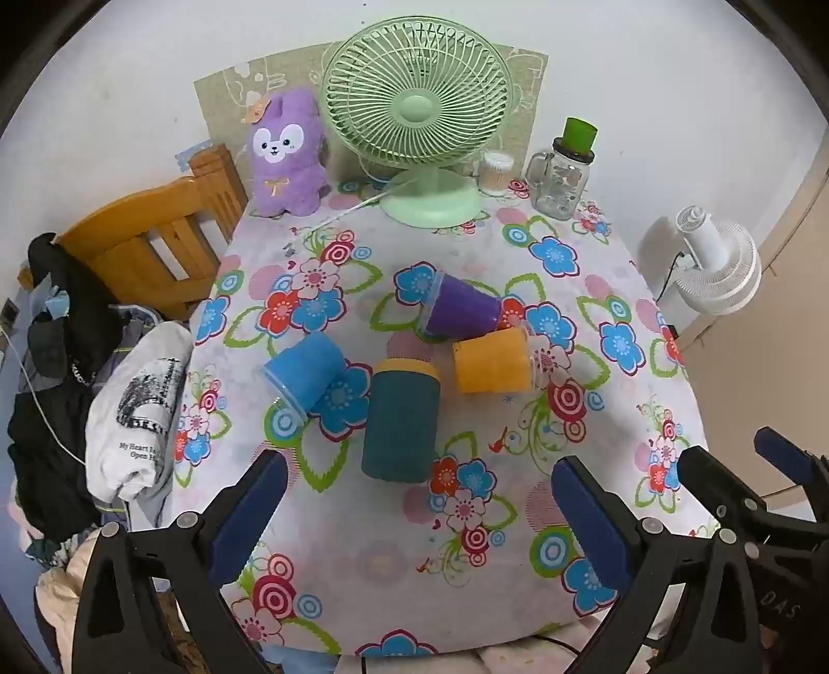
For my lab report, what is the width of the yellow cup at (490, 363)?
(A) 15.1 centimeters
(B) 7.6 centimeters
B

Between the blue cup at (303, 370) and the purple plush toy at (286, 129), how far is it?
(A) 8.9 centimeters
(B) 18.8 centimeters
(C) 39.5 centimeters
C

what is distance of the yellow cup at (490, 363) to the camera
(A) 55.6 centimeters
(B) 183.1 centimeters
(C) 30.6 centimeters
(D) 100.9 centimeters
C

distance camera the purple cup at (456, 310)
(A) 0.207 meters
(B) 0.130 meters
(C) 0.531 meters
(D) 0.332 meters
D

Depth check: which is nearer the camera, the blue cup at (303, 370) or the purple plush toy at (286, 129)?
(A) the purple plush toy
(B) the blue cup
B

